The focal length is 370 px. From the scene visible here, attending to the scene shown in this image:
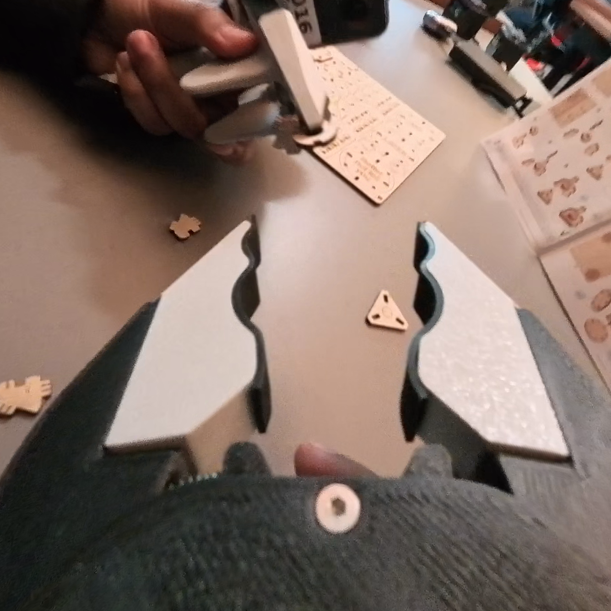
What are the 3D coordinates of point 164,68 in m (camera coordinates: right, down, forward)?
(-0.073, -0.126, 0.185)

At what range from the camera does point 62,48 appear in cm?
20.7

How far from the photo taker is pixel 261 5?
15.6cm

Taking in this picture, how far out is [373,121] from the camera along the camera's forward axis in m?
0.345

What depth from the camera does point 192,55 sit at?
0.189 meters

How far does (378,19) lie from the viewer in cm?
22.2

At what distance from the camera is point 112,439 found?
69 mm

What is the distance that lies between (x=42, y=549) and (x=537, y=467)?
7.2cm

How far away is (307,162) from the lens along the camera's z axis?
28.3 centimetres

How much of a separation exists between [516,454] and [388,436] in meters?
0.147

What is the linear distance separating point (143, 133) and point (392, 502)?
260 millimetres

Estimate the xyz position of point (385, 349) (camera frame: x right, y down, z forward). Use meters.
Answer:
(0.050, 0.024, 0.226)

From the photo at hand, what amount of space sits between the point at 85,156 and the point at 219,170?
0.248ft

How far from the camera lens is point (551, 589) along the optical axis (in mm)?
46

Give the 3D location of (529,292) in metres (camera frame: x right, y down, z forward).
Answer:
(0.197, -0.014, 0.304)

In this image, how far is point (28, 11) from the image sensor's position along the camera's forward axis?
0.650 feet

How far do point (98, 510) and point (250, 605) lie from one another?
27 millimetres

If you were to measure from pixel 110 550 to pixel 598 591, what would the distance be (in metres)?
0.059
